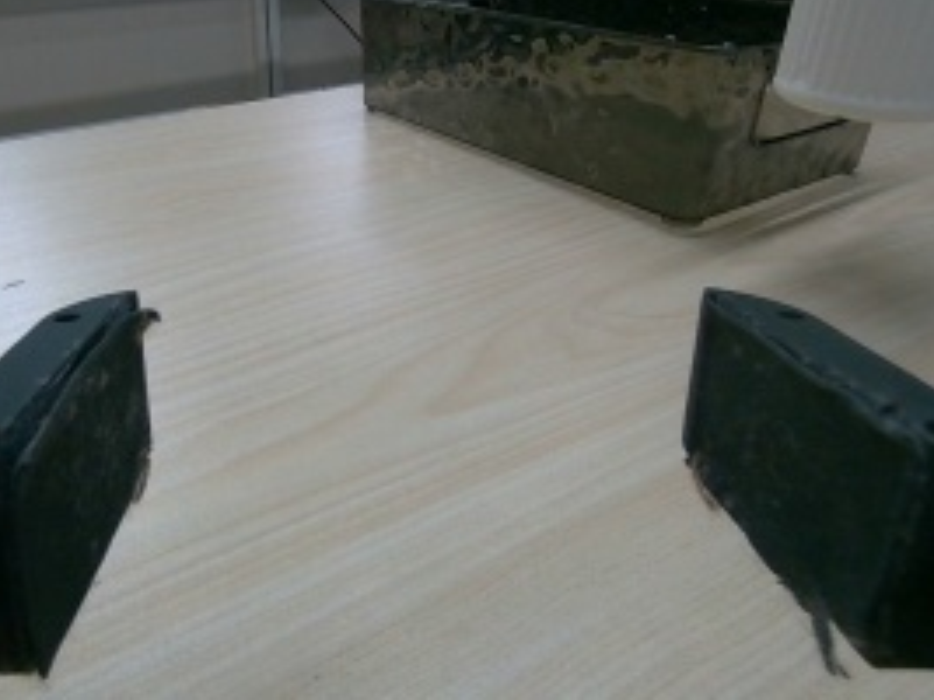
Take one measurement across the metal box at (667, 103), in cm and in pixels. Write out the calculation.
Real size ≈ 28.1 cm
Endpoints: (366, 66), (866, 128)
Size in the image = √((866 - 366)² + (128 - 66)²) = 504 px
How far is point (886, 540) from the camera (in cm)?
6.8
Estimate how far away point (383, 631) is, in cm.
16.3
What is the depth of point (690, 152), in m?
0.33
